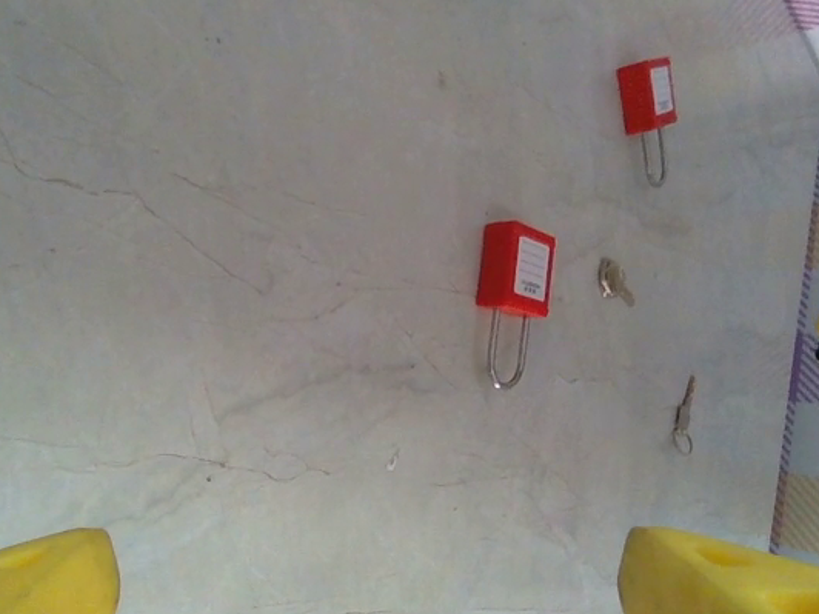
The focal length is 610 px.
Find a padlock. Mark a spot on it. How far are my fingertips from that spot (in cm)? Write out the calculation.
Where the fingertips would meet: pixel (367, 560), depth ≈ 9.3 cm
Padlock: pixel (519, 253), depth ≈ 31.0 cm
Forward = object depth − fingertip depth = 31.0 − 9.3 = 21.7 cm
Right of the fingertips ≈ 8.0 cm
Down from the fingertips ≈ -7.5 cm
Distance = √(forward² + right² + down²) = √(21.7² + 8.0² + (-7.5)²) = 24.3 cm
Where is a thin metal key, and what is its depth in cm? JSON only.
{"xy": [611, 282], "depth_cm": 41.1}
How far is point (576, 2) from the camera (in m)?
0.374
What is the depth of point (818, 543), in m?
0.690
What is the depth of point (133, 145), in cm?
20.3
